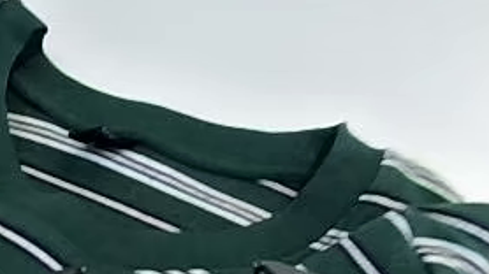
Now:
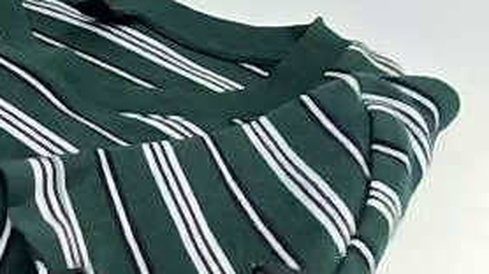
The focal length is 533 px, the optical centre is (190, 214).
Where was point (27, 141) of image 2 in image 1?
out of view
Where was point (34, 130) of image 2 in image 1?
out of view
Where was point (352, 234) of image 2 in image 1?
out of view
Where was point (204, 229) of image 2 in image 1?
out of view
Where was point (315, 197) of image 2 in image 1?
out of view
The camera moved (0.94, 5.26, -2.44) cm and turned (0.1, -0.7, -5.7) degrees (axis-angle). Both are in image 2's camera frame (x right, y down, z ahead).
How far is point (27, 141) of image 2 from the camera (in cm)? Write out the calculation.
In image 1: out of view, so can't triangulate
Depth by eye ≈ 17.7 cm
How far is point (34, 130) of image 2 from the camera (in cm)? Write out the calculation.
In image 1: out of view, so can't triangulate
Depth by eye ≈ 18.1 cm
